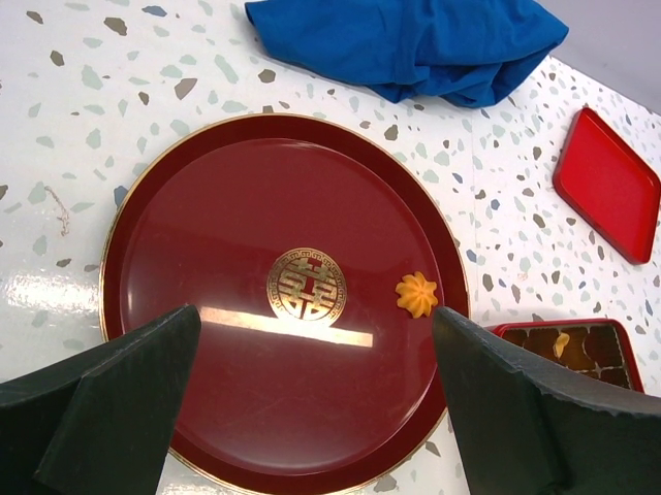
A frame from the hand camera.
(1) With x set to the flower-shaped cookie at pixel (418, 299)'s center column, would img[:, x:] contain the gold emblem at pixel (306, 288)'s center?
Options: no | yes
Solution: no
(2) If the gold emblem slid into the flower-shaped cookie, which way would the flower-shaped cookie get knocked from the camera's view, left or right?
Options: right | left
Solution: right
